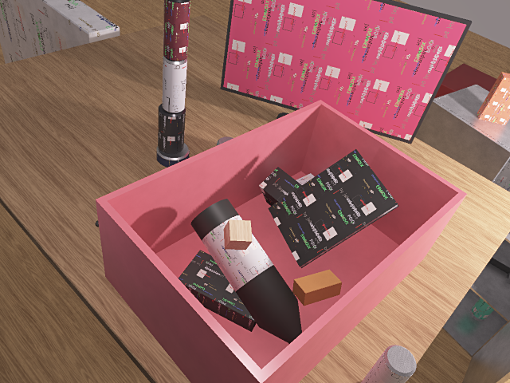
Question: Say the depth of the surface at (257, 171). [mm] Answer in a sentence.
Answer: The distance from the camera to the surface at (257, 171) comes out to 1050 mm.

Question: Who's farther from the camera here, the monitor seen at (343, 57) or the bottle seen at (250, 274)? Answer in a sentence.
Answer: For the monitor seen at (343, 57) versus the bottle seen at (250, 274), the deeper object is the monitor.

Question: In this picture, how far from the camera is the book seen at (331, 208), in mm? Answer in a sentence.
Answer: The camera sees the book seen at (331, 208) at a depth of 937 mm.

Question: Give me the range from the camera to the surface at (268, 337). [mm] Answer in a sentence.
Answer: The range from the camera to the surface at (268, 337) is 846 mm.

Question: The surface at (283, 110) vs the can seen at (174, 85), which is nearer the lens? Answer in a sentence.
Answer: Of the surface at (283, 110) and the can seen at (174, 85), the lower depth value goes to the can seen at (174, 85).

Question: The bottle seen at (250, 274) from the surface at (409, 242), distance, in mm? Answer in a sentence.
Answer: The distance of the bottle seen at (250, 274) from the surface at (409, 242) is about 286 mm.

